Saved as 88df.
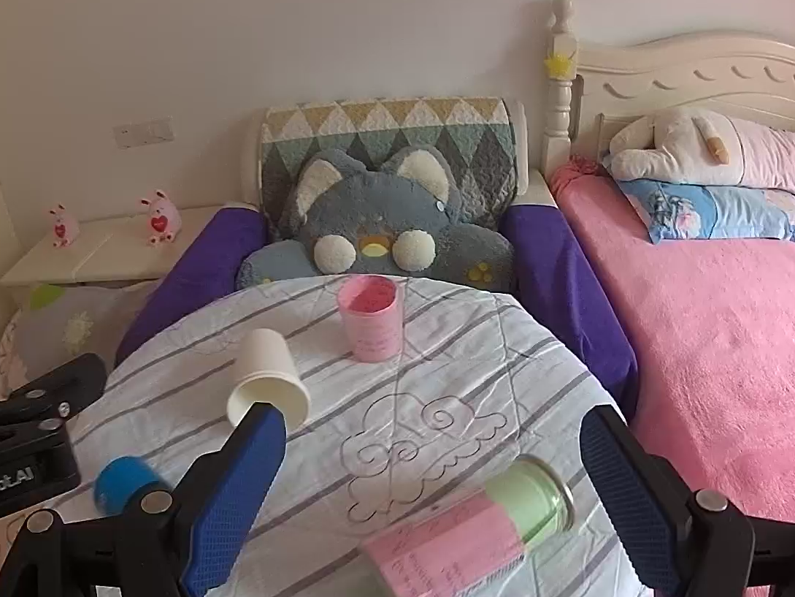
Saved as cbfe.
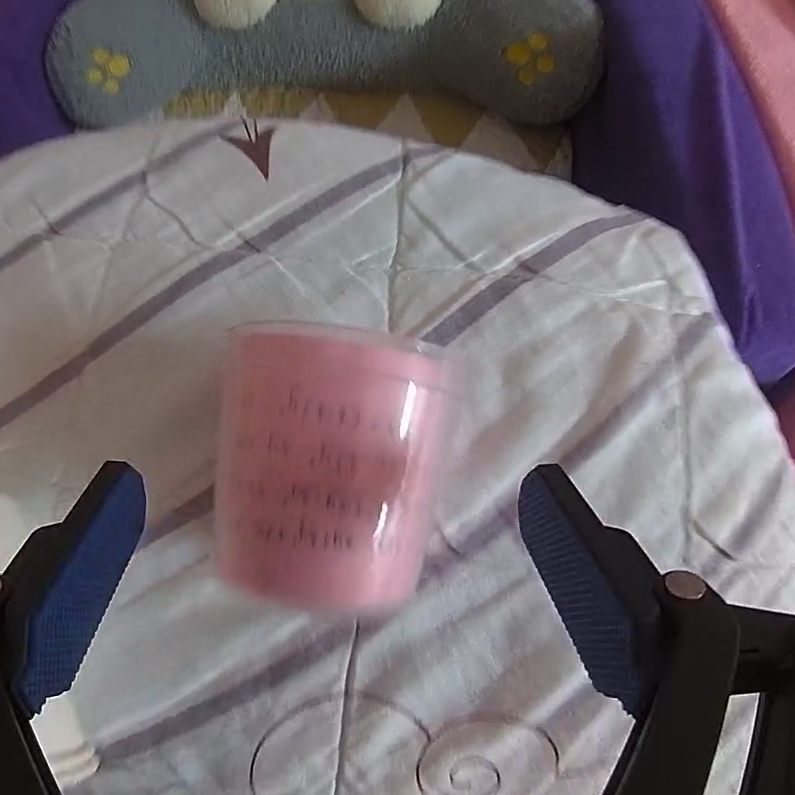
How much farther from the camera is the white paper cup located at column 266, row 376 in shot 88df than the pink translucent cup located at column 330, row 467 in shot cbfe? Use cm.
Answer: 22.6 cm.
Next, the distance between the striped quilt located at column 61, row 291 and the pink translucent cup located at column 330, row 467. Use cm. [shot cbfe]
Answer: About 14.2 cm.
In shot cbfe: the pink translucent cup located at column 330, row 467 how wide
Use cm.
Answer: About 5.8 cm.
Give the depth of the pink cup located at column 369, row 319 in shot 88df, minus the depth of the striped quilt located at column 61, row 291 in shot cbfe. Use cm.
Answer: 21.7 cm.
